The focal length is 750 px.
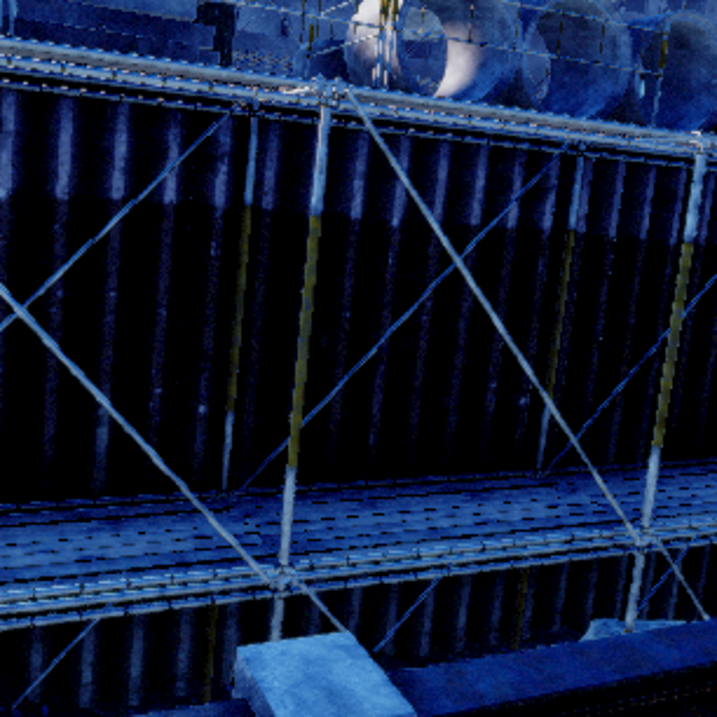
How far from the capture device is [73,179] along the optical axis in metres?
6.33

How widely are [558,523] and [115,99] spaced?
603 cm

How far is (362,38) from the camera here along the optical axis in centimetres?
842

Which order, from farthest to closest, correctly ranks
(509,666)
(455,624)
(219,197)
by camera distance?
(455,624)
(219,197)
(509,666)

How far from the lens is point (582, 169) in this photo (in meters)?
8.91

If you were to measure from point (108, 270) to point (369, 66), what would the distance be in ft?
13.6

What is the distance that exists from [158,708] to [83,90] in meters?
6.19

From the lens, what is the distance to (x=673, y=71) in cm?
1119

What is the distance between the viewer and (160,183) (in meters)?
6.73

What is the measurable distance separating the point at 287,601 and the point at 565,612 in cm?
411

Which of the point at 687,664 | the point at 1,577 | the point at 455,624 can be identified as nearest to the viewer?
the point at 687,664

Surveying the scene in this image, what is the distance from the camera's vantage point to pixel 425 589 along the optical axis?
943 centimetres

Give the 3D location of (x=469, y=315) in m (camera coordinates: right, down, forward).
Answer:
(1.20, -0.54, 8.91)

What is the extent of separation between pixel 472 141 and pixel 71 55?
4.67 meters

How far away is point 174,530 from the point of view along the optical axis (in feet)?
22.2

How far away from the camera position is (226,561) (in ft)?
21.2

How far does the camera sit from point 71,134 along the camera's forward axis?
6.18m

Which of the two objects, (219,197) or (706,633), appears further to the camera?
(219,197)

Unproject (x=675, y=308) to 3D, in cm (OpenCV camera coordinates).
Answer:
(300, -55, 793)

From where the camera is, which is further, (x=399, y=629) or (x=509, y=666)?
(x=399, y=629)

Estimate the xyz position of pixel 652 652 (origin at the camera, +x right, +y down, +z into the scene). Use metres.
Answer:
(1.53, 1.56, 4.63)

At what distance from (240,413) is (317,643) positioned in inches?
160

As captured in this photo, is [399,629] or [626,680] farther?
[399,629]
